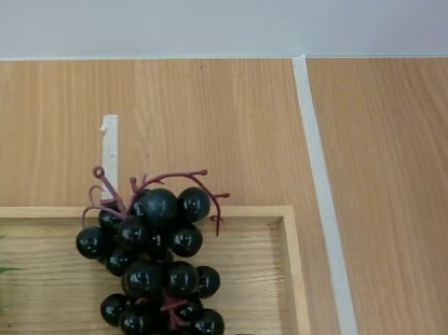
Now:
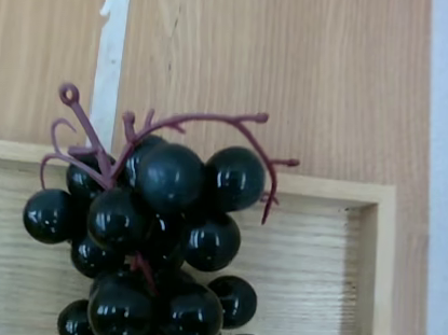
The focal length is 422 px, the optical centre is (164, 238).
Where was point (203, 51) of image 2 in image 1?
[167, 144]
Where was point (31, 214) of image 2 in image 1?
[81, 241]
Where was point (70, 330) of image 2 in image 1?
[109, 312]
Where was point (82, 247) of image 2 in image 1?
[112, 258]
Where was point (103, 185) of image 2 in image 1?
[122, 219]
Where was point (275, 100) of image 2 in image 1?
[216, 167]
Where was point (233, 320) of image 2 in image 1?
[207, 291]
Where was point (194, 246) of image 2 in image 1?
[178, 242]
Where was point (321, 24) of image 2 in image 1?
[236, 121]
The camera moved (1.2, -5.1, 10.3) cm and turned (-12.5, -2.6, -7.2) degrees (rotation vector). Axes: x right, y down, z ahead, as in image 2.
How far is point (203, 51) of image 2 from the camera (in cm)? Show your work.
Match in image 1: (167, 144)
Lens distortion: small
With the camera's turn undone = (167, 144) rotated by (12.5, 2.6, 7.2) degrees = (206, 43)
Shift in y = 43 - 51 = -8 px, too small to triangulate
Depth by eye: about 20.2 cm
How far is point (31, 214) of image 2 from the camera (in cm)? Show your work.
Match in image 1: (81, 241)
Lens distortion: small
With the camera's turn undone = (81, 241) rotated by (12.5, 2.6, 7.2) degrees = (105, 139)
Shift in y = 139 - 214 = -75 px
Pixels from centre = 139 - 238 = -99 px
Depth = (focal length * move down - pixels from centre * move ahead) / shift = (422 * (-5.1) - (-99) * 10.3) / (-75) = (-2152.2 - (-1019.7)) / (-75) = -1132.5 / (-75) = 15.1 cm
